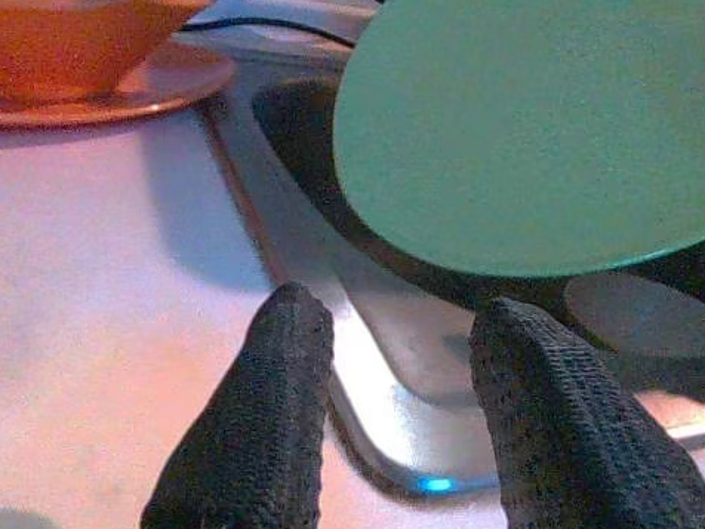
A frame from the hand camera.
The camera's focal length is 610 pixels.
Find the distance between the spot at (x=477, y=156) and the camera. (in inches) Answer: About 9.6 inches.
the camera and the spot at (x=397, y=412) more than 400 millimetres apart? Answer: No.
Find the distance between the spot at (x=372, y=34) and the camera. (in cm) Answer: About 30.7 centimetres.
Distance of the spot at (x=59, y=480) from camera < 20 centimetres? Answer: Yes.
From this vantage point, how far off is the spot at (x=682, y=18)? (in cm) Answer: About 24.6 centimetres.
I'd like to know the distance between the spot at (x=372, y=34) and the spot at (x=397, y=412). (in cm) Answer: About 21.5 centimetres.
